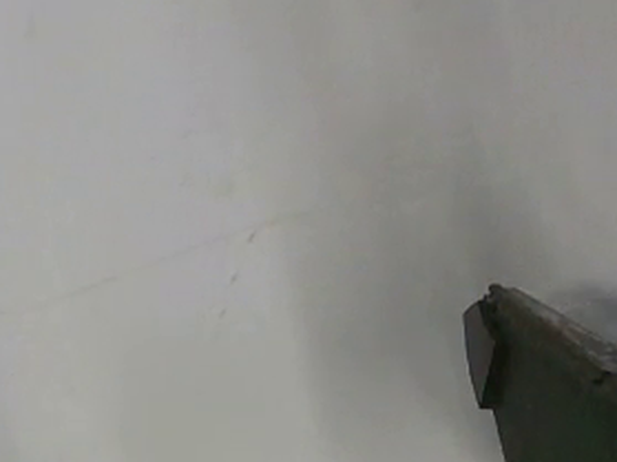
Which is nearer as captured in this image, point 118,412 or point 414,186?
point 118,412

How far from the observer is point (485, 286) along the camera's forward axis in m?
0.41

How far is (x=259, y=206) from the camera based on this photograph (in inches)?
14.67

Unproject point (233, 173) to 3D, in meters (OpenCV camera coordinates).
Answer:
(-0.033, -0.025, 0.368)

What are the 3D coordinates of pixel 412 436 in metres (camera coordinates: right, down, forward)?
(0.047, 0.094, 0.405)

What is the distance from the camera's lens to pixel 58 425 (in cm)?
35.7

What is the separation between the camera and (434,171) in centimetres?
39.4

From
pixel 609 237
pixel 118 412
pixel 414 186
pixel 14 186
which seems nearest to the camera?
pixel 14 186

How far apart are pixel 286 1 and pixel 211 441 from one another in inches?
7.59

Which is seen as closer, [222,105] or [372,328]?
[222,105]

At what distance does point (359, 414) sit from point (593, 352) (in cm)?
29.0

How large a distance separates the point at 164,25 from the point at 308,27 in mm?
62

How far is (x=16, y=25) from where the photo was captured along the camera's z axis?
336mm

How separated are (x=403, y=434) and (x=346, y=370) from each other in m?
0.04

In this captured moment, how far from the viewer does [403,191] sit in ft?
1.28

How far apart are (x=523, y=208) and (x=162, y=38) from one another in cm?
18.3

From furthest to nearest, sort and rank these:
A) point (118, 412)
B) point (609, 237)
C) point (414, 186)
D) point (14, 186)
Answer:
point (609, 237), point (414, 186), point (118, 412), point (14, 186)

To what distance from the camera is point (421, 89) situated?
38.9 centimetres

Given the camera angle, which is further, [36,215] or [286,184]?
[286,184]

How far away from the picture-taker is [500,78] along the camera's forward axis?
1.309 feet

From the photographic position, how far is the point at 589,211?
0.42 meters

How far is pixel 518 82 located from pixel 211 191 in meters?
0.15

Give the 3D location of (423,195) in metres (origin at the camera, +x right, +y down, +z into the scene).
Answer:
(0.051, -0.016, 0.394)
